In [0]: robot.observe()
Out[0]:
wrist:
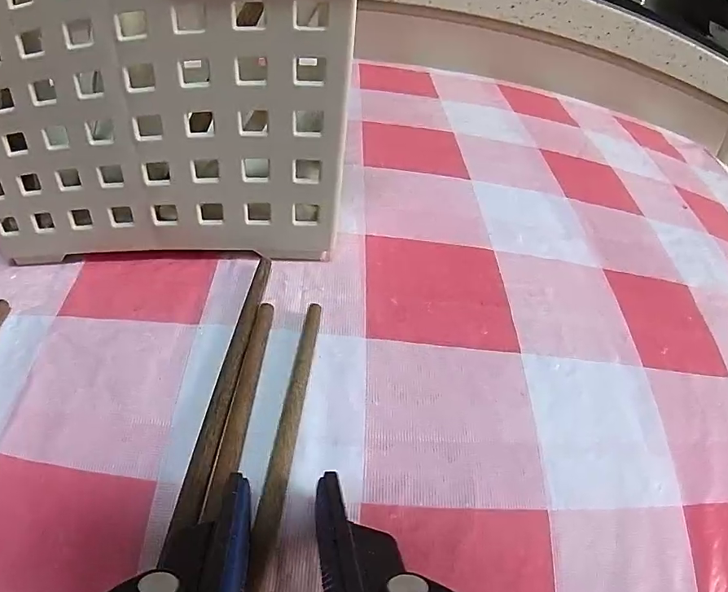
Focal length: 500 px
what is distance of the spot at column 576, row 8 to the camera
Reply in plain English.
Its depth is about 33.2 cm.
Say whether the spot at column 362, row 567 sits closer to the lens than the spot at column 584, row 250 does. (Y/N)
Y
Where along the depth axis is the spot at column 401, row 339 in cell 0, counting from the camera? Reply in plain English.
17.0 cm.
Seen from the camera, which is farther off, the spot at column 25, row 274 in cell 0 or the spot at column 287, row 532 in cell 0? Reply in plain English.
The spot at column 25, row 274 in cell 0 is further away.
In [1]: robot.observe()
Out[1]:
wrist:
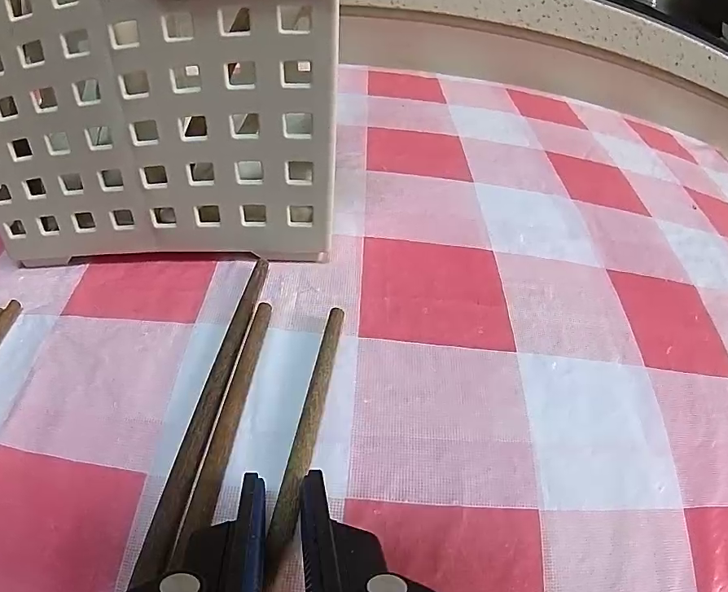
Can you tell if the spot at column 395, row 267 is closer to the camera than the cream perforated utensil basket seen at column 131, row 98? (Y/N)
N
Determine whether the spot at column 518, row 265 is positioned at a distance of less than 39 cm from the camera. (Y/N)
Y
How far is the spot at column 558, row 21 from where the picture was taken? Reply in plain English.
About 33.9 cm.
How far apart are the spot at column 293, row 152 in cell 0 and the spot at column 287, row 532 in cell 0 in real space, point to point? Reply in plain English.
approx 11.4 cm
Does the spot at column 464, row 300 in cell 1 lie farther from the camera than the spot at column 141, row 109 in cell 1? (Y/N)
Y
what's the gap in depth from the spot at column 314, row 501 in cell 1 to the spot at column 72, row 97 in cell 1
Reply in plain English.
My estimate is 3.2 cm.
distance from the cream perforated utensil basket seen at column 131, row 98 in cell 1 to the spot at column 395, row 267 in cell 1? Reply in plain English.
About 11.5 cm.
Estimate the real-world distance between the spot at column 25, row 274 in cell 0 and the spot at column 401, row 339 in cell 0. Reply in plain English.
About 15.3 cm.
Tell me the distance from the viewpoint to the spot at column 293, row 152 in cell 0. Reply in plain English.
About 15.7 cm.
